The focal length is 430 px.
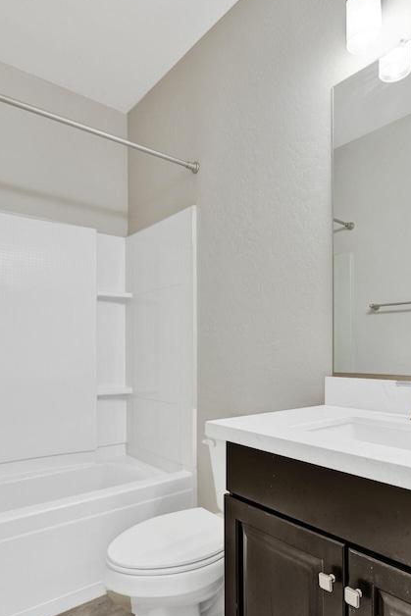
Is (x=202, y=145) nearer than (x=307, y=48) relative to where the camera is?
No

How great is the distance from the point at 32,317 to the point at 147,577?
155 cm

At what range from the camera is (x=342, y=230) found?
150 cm

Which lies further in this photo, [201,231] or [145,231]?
[145,231]

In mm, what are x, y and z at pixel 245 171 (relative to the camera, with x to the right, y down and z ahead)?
(178, -589, 1934)

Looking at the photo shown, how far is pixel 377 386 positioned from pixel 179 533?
87cm

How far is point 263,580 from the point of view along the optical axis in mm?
973

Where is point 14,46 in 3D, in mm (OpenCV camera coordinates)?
(-965, -1310, 2332)

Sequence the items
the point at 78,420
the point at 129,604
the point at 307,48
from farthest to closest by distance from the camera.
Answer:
the point at 78,420 → the point at 307,48 → the point at 129,604

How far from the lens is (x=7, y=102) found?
5.75 feet

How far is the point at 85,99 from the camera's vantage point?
2751 mm

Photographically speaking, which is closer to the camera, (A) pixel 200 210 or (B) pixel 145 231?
(A) pixel 200 210

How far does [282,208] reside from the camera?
173 centimetres

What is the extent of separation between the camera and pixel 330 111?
157 cm

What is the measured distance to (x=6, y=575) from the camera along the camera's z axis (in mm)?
1576

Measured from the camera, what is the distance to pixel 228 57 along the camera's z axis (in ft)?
6.79

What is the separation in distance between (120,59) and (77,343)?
1551 mm

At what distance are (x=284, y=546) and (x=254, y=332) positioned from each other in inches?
39.6

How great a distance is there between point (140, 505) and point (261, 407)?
2.44 ft

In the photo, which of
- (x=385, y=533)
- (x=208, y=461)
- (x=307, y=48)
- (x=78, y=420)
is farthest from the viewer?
(x=78, y=420)

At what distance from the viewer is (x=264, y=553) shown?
98 cm

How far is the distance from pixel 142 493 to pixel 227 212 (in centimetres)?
136

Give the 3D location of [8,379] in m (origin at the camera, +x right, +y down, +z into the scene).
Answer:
(-1.03, 0.38, 2.25)
